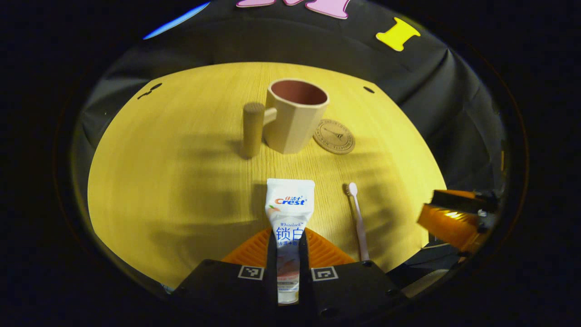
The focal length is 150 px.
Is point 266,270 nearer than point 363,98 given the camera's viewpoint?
Yes

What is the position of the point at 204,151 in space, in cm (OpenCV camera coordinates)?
(-13.8, -2.8, 20.7)

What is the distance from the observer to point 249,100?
0.920ft

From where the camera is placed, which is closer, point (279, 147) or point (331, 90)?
point (279, 147)

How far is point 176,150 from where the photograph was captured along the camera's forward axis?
195 millimetres

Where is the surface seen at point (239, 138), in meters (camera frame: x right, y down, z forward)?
(-0.085, -0.055, 0.231)

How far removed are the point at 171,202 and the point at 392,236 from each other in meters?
0.382

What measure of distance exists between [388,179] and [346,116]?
193 mm

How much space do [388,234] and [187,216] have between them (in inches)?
13.03

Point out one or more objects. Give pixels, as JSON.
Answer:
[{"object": "desk", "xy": [159, 181]}]

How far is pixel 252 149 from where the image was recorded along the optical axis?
18.5 centimetres

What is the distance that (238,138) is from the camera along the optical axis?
230mm

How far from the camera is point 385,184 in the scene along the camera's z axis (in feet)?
0.800

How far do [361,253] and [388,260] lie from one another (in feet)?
0.278

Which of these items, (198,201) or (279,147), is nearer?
(198,201)

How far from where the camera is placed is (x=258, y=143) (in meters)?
0.178

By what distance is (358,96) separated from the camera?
39.6 cm

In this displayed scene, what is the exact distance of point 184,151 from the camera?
198 mm
